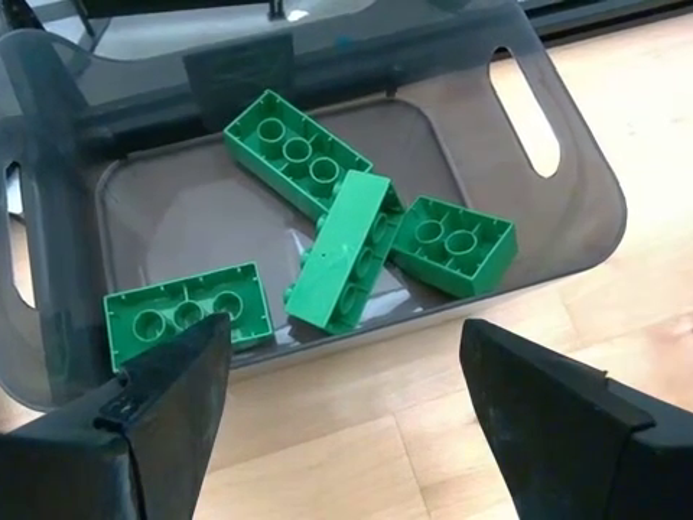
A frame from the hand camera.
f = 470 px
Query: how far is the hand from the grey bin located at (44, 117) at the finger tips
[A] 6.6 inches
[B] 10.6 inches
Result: [A] 6.6 inches
